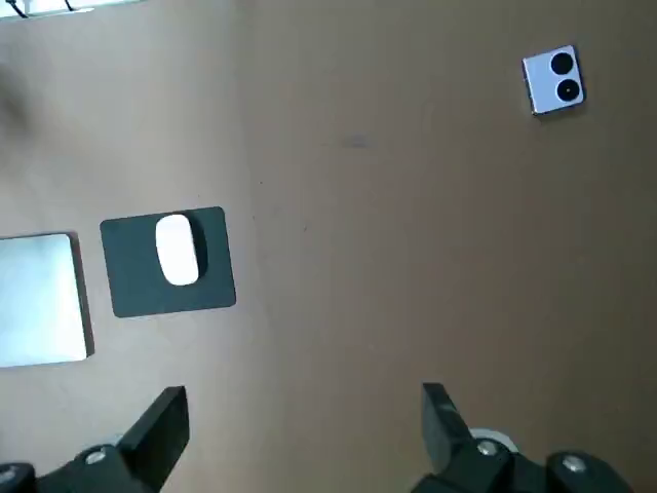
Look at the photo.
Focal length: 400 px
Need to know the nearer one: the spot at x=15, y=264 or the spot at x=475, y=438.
the spot at x=475, y=438
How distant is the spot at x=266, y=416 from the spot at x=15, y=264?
about 49.1 centimeters
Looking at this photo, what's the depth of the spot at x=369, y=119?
about 62.2 centimeters
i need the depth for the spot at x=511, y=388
about 64.4 centimeters
